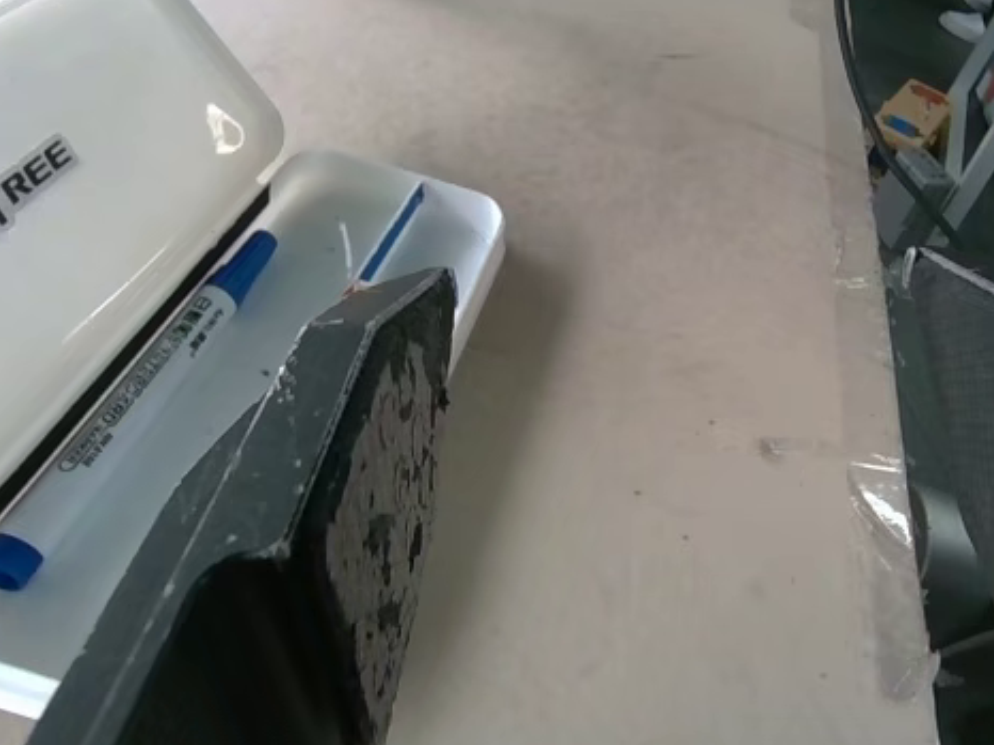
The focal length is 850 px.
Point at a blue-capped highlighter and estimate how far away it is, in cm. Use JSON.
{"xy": [26, 534], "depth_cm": 19.5}
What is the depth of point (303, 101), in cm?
35.6
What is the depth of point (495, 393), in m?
0.267
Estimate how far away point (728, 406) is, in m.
0.283
